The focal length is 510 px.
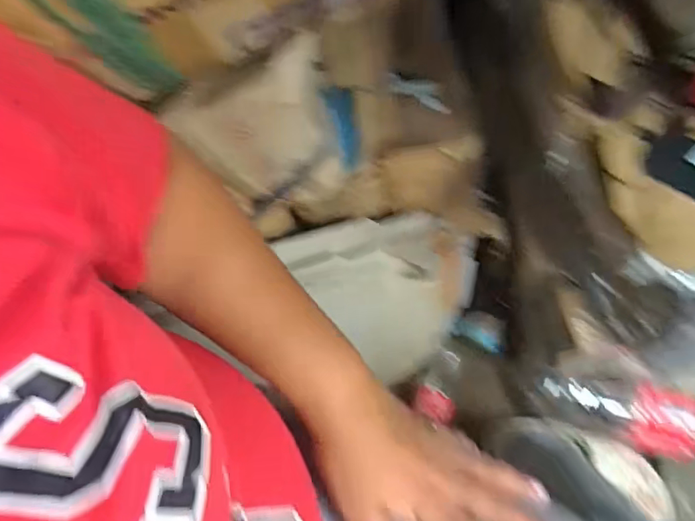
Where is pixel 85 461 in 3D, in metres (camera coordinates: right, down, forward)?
(-0.077, 0.059, 0.153)

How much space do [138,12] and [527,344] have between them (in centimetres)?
63.0

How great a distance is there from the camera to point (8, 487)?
14.1 cm

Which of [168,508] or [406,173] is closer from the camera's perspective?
[168,508]

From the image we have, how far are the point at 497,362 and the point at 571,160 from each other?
0.404 metres

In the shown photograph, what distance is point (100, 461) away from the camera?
0.505ft

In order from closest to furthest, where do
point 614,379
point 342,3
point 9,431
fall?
point 9,431 → point 342,3 → point 614,379

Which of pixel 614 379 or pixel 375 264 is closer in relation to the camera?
pixel 375 264

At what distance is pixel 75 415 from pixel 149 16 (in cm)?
30.1

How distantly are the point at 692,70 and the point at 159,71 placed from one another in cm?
43.9

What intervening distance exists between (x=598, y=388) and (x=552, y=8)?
48.9 cm

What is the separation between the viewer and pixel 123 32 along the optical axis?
1.140ft

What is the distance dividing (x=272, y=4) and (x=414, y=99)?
231mm

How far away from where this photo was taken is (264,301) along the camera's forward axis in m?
0.311

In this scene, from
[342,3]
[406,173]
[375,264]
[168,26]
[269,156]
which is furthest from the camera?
[375,264]

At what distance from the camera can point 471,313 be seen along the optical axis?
77.9 cm

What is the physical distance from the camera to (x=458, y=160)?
536 millimetres

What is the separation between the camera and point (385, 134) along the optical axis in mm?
549

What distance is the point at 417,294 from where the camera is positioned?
690 mm

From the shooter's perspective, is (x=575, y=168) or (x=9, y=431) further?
(x=575, y=168)

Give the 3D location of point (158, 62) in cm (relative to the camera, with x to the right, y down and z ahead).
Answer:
(-14.2, -15.0, 38.4)

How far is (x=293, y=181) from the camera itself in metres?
0.499

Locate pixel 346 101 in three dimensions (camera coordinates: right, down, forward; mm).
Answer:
(0, -181, 575)
